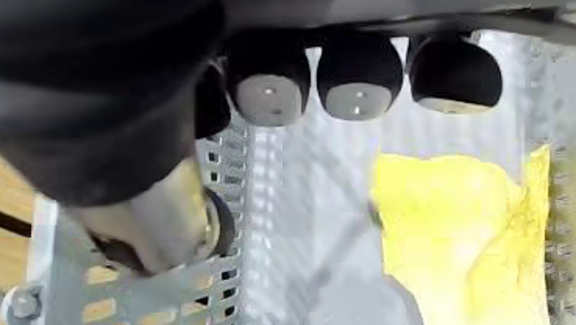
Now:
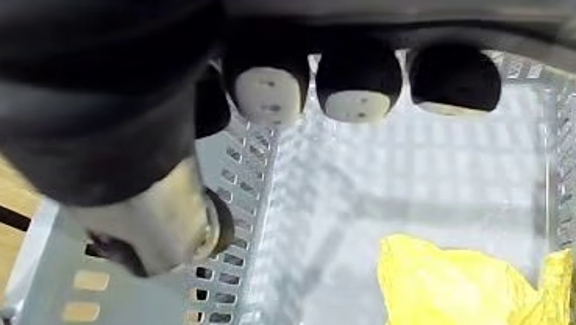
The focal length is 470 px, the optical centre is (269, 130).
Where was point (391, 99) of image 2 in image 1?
on the gripper
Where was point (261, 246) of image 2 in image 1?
[320, 218]
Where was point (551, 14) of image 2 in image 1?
on the gripper
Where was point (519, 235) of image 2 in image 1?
out of view
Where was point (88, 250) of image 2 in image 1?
hidden
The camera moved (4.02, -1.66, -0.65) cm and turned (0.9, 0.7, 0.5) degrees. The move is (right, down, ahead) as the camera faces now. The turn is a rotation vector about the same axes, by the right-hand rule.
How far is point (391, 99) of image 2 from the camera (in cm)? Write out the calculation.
Match in image 1: it moves with the camera, so can't triangulate
Estimated depth ≈ 9.2 cm
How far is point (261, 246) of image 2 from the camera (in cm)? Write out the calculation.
Match in image 1: (320, 218)
Lens distortion: small
With the camera's turn undone = (320, 218) rotated by (-0.9, -0.7, -0.5) degrees = (315, 225)
Parallax in x = 315 - 261 = 54 px
Pixels from centre = 315 - 269 = 46 px
Depth = (focal length · move right - pixels from centre · move ahead) / parallax = (470 · 4.02 - 46 · (-0.65)) / 54 = (1889.4 - (-29.9)) / 54 = 1919.3 / 54 = 35.5 cm
